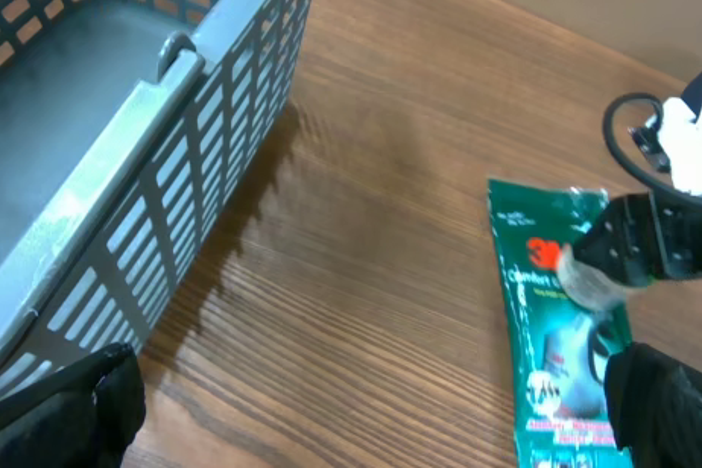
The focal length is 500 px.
### Checking alignment with the packet: does the arm go left or right? Reply in plain English.
For the packet, it's right.

### With 10 centimeters more along my pointing direction, would I still be short of the packet? Answer yes or no.
Yes.

